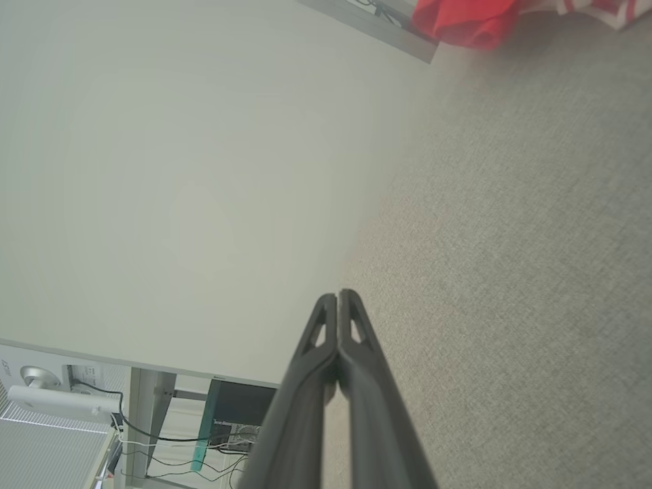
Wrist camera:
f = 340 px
**Let me know the depth of point 576,352.**
0.131 m from the camera.

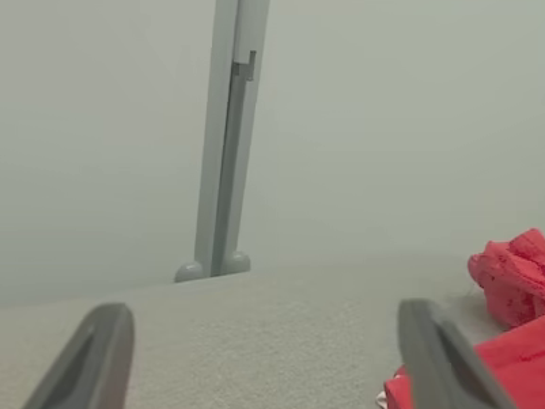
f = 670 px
**Let me know the depth of point 148,334.**
0.402 m from the camera.

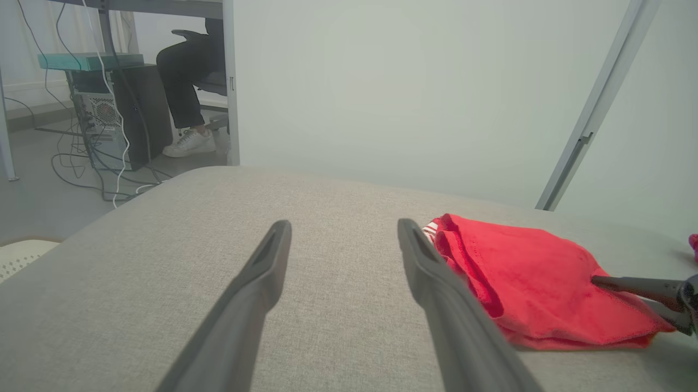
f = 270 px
**Let me know the depth of point 606,57.**
0.631 m from the camera.

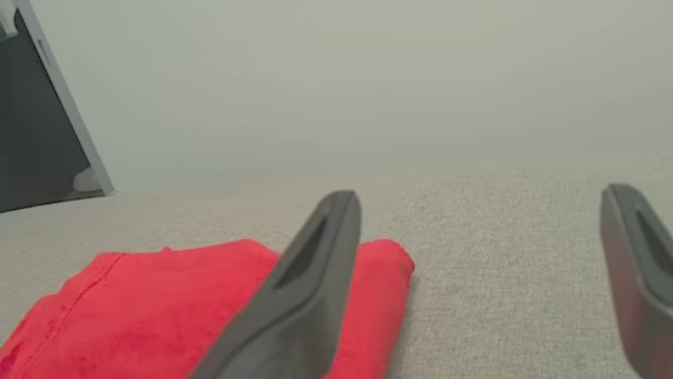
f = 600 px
**Let me know the depth of point 390,50.**
0.781 m from the camera.

